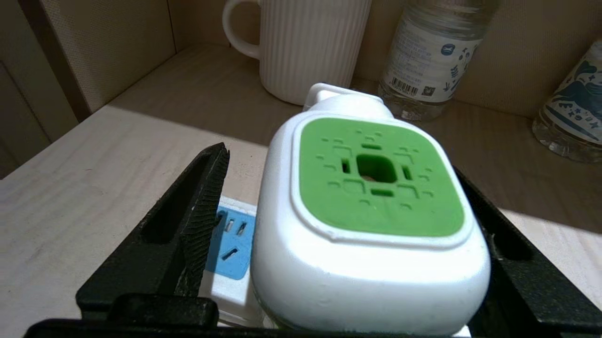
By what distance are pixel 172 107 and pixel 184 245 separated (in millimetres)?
215

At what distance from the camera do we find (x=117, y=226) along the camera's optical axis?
17.4 cm

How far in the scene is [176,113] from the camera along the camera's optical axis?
0.26 m

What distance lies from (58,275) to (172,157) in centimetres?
9.6

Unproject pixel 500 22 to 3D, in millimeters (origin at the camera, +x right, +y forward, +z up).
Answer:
(180, 270, 131)

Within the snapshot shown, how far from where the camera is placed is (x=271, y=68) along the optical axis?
27.0 cm

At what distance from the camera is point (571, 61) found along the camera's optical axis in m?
0.27

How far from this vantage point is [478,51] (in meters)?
0.29

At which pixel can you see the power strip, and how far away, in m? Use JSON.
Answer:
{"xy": [230, 239], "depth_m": 0.143}

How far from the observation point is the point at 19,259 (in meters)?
0.15

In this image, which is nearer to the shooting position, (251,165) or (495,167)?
(251,165)

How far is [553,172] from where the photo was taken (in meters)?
0.26

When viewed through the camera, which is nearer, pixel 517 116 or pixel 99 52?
pixel 99 52

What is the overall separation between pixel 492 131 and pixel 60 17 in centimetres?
35.7

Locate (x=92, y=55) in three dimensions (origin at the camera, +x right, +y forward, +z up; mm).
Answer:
(-156, 226, 85)

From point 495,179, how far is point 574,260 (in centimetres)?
7.2

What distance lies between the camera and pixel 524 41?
0.899ft
